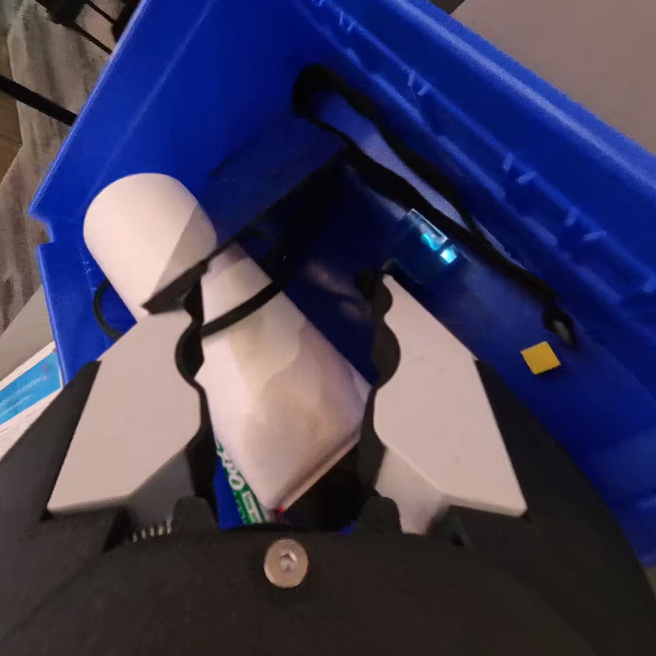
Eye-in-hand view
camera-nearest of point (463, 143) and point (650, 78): Point (463, 143).
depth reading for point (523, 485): 68 mm.
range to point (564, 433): 160 mm.
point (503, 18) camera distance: 184 mm.
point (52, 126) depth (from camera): 2007 mm.
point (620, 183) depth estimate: 78 mm.
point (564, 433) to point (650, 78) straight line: 148 mm.
